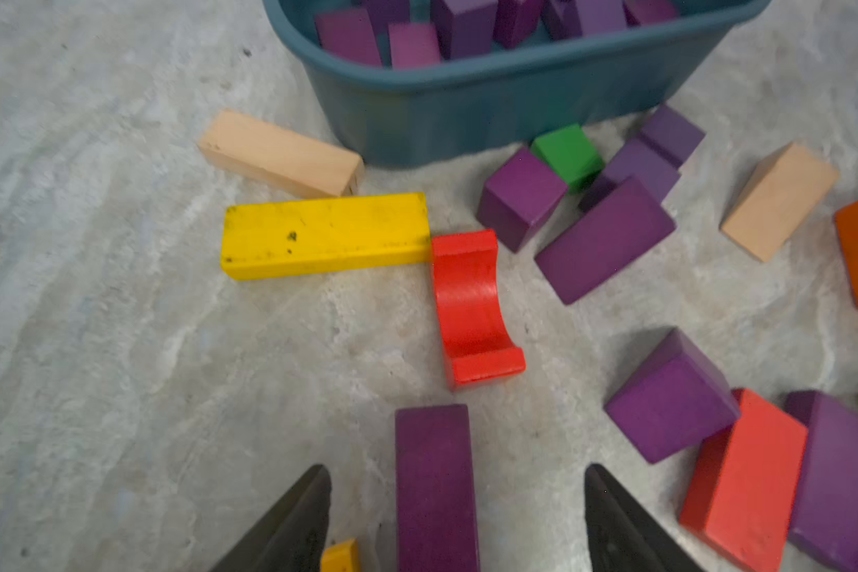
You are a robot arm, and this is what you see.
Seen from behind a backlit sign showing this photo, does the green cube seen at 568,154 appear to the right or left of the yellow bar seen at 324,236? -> left
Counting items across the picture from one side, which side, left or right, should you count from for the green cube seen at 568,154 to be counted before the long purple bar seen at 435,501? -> right
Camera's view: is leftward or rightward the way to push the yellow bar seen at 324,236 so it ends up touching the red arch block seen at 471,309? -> rightward
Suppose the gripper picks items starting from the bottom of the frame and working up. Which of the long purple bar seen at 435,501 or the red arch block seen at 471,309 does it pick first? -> the long purple bar
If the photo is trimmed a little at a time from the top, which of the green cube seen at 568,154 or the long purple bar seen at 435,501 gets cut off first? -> the green cube
